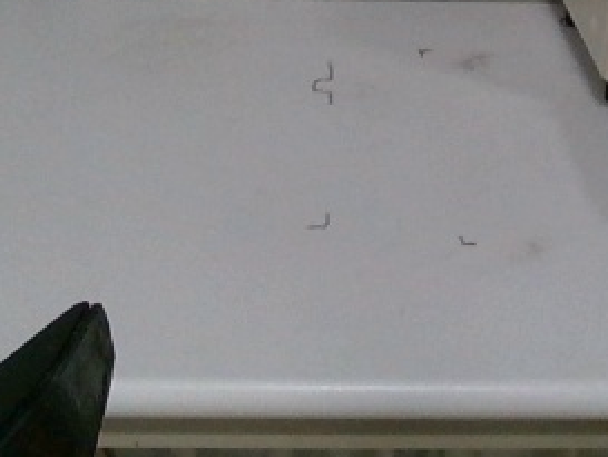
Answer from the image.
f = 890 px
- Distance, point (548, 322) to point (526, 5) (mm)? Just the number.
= 454
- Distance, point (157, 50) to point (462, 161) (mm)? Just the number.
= 307
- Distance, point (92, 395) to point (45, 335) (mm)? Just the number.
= 10
